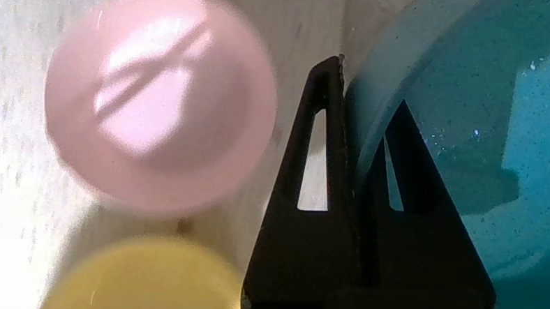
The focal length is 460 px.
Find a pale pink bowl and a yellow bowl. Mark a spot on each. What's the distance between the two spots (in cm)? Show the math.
Pale pink bowl: pixel (162, 77), depth ≈ 26.9 cm
Yellow bowl: pixel (155, 277), depth ≈ 27.6 cm
Gap across the image ≈ 12.2 cm
Depth gap = 27.6 - 26.9 = 0.7 cm
Straight-line distance = √(gap across the image² + depth gap²) = √(12.2² + 0.7²) = 12.2 cm
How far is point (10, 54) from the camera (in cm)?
25.2
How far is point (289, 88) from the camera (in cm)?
28.9
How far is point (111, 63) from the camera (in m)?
0.259
